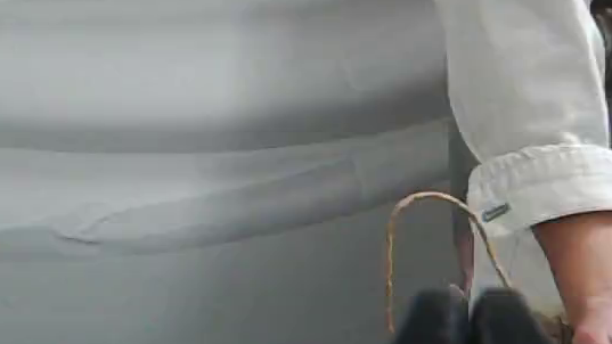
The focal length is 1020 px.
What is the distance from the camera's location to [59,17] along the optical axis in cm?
103.2

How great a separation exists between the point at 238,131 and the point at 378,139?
0.548 ft

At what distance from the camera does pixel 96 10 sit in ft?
3.419

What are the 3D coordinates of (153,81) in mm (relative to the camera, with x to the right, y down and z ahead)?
(-152, -92, 1070)

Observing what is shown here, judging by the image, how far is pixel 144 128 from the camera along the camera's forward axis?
3.525 feet

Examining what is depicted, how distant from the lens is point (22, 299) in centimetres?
107.0

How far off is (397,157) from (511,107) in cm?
46.9

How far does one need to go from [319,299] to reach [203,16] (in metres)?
0.349

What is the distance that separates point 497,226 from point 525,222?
3.0cm

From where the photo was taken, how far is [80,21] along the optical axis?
3.408 feet

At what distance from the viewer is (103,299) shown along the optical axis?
1096mm

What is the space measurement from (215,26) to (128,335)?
332mm

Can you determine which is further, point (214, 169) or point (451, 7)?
point (214, 169)

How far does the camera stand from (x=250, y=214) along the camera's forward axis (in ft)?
3.729

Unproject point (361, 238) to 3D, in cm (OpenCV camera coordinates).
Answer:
(6.5, 7.8, 120.6)

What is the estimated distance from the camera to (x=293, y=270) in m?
1.173

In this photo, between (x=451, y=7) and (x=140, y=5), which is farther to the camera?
(x=140, y=5)

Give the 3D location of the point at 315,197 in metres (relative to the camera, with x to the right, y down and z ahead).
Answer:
(0.011, 0.029, 1.164)

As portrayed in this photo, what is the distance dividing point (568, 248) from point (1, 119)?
57.7 cm

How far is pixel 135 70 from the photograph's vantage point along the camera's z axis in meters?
1.063
